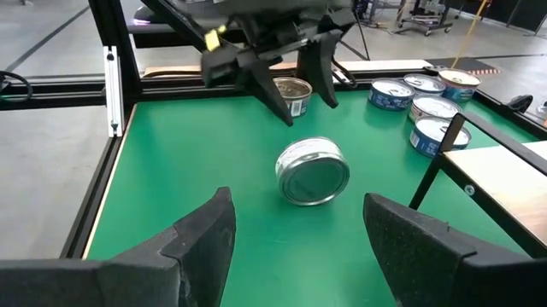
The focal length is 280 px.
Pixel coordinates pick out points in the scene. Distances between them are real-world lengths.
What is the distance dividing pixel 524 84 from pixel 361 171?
3537 mm

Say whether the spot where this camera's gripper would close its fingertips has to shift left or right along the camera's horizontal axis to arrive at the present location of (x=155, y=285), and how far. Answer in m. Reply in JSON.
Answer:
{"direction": "left", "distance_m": 0.032}

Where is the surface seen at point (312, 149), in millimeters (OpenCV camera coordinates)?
(37, -5, 300)

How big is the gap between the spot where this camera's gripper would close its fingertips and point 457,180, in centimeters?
14.1

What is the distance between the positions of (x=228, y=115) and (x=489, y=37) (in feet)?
17.37

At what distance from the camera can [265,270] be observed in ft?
0.91

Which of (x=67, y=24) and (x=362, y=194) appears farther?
(x=67, y=24)

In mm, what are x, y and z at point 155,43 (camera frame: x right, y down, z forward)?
(-320, -292, 724)

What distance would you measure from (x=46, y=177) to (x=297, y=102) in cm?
158.3

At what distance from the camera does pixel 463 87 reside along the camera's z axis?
0.58 metres

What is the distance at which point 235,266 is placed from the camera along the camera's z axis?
278 millimetres

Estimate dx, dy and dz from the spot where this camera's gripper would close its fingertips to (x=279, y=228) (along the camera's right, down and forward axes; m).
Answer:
(-0.008, 0.066, 0.209)

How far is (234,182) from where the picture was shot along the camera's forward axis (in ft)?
1.22

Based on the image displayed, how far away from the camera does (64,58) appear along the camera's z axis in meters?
2.61

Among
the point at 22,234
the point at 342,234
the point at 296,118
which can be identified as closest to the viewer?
the point at 342,234

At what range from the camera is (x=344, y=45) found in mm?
3371

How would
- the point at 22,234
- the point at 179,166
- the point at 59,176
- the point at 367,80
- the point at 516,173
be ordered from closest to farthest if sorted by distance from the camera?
1. the point at 516,173
2. the point at 179,166
3. the point at 367,80
4. the point at 22,234
5. the point at 59,176

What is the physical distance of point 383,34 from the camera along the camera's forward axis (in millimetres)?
4034

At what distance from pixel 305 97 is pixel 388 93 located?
0.17 metres

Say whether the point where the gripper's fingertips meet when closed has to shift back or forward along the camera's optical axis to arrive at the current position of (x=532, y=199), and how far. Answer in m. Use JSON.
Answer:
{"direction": "forward", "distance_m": 0.058}

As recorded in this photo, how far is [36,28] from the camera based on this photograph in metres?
3.23

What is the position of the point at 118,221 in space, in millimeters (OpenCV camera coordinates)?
(-181, 76, 312)

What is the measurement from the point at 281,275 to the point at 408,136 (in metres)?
0.34

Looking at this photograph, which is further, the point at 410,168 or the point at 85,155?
the point at 85,155

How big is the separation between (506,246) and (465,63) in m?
3.72

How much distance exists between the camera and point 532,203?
0.17 m

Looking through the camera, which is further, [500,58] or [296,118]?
[500,58]
